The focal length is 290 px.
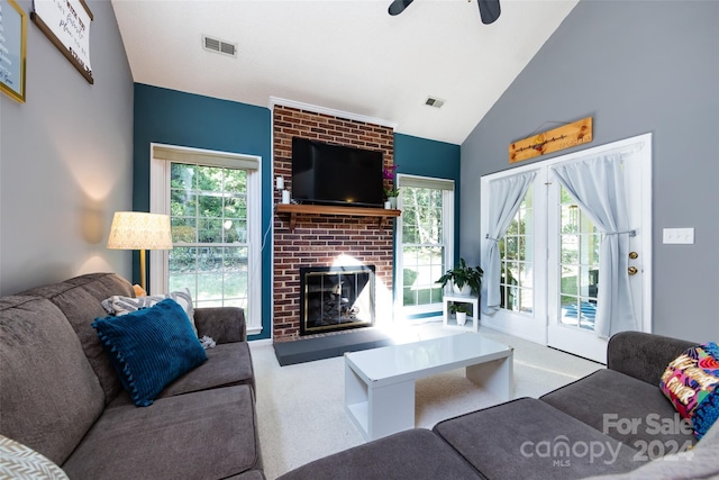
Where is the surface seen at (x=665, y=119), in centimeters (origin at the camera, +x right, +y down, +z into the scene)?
(247, -97, 230)

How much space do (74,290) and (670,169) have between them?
394 cm

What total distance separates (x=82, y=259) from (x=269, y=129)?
207 cm

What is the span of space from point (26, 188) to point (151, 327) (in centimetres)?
81

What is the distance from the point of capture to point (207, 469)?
0.84m

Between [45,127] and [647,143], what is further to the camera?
[647,143]

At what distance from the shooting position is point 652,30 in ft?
7.81

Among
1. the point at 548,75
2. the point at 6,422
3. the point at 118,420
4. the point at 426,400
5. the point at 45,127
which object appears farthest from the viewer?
the point at 548,75

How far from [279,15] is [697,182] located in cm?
353

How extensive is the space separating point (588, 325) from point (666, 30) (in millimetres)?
2584

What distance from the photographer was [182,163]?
287 cm

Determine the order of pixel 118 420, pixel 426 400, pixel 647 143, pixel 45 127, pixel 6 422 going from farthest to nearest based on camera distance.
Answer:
pixel 647 143, pixel 426 400, pixel 45 127, pixel 118 420, pixel 6 422

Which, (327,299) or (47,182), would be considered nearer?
(47,182)

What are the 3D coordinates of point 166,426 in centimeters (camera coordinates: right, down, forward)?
(-70, 68, 104)

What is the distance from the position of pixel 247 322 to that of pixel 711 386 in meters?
3.22

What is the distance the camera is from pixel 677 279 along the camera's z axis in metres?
2.25

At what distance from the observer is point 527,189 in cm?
335

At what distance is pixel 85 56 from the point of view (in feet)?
5.74

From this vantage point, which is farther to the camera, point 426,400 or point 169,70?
point 169,70

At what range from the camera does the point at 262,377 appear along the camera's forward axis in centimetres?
239

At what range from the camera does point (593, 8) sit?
273 cm

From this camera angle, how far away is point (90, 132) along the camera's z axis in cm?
183

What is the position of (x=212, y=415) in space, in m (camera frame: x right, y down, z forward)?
(-0.56, 0.68, 1.10)
